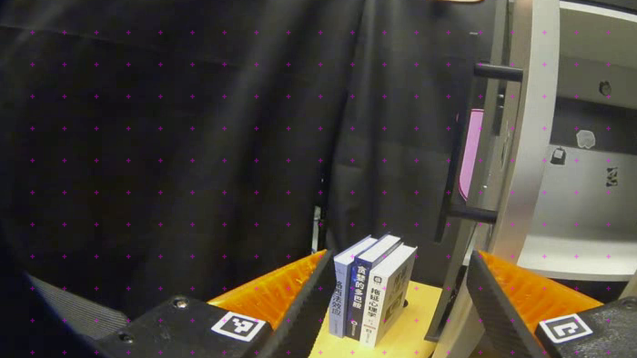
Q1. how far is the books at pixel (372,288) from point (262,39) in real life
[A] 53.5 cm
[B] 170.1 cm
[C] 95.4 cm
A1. A

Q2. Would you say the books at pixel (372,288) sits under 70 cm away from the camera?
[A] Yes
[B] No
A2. A

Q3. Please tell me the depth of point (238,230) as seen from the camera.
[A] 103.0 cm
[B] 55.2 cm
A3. B

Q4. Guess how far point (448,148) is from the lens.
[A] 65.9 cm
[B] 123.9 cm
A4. A

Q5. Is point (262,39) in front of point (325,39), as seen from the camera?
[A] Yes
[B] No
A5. A

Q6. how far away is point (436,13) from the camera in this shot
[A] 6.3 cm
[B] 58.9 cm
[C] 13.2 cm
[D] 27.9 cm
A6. B

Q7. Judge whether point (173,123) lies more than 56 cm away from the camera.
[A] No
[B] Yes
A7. A

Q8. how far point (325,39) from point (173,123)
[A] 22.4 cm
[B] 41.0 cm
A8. B

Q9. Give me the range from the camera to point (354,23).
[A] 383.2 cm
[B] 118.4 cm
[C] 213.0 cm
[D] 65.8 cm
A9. D

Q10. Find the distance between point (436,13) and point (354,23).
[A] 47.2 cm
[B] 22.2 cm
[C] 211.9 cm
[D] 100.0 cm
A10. B

